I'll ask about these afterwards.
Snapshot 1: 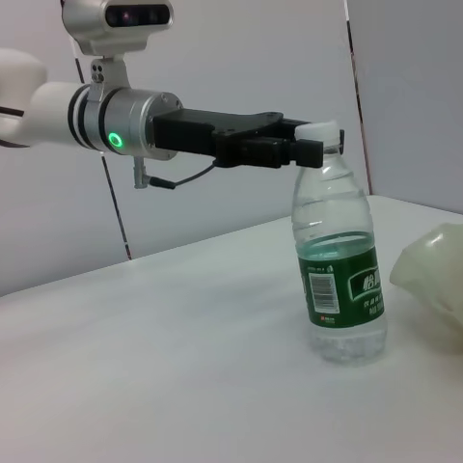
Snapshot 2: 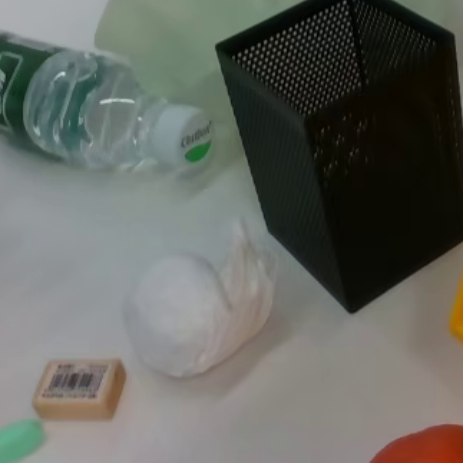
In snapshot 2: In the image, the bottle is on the left.
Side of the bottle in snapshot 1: right.
